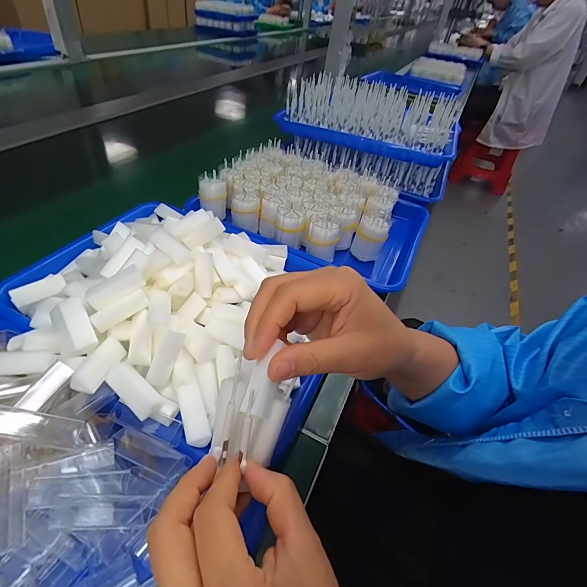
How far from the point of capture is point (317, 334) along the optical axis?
9.99 inches

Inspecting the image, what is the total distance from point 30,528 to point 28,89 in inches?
56.55

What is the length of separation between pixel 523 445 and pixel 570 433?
31 mm

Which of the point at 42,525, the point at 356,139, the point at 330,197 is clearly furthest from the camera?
the point at 356,139

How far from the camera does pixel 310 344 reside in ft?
0.683

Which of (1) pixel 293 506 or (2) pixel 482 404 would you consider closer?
(1) pixel 293 506

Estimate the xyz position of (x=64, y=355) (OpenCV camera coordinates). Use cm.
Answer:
(-18.6, 5.0, 27.3)

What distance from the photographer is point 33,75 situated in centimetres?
109.4

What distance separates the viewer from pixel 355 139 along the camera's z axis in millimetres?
601

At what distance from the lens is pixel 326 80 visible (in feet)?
2.322

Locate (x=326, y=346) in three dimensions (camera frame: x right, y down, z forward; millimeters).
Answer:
(19, 31, 210)

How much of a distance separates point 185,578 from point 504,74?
2933mm

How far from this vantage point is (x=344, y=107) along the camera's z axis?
2.091 feet

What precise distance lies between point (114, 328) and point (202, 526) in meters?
0.180

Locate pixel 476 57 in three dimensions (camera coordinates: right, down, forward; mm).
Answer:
(1075, -1393, 2037)

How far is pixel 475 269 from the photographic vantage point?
76.62 inches

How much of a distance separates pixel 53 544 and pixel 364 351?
0.725ft

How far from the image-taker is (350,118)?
64.7cm

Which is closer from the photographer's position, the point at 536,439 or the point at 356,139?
the point at 536,439

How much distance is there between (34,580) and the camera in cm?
19.5

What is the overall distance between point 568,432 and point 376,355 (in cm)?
12.9

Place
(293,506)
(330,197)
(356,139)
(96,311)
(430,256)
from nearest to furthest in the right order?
(293,506), (96,311), (330,197), (356,139), (430,256)

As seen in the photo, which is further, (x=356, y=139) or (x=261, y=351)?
(x=356, y=139)
